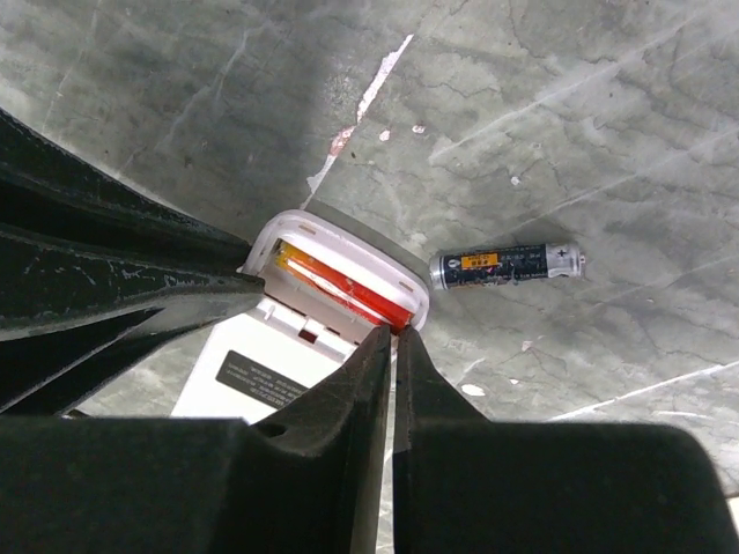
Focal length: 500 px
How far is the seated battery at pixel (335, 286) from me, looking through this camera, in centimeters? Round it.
The depth is 15 cm.

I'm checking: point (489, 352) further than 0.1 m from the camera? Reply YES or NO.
YES

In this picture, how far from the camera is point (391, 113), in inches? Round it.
5 in.

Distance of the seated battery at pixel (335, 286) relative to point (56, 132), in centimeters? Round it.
Looks like 9 cm.

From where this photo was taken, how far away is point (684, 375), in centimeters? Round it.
Roughly 15 cm from the viewpoint.

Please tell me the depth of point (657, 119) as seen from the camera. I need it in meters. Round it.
Roughly 0.11 m.

